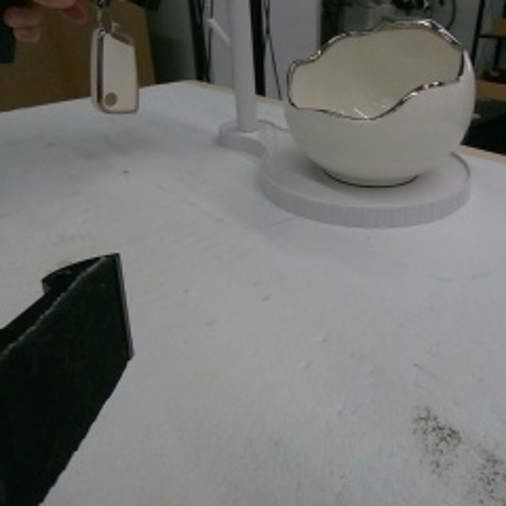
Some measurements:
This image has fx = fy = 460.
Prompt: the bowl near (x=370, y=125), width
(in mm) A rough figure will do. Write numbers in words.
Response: One hundred twenty-five millimetres

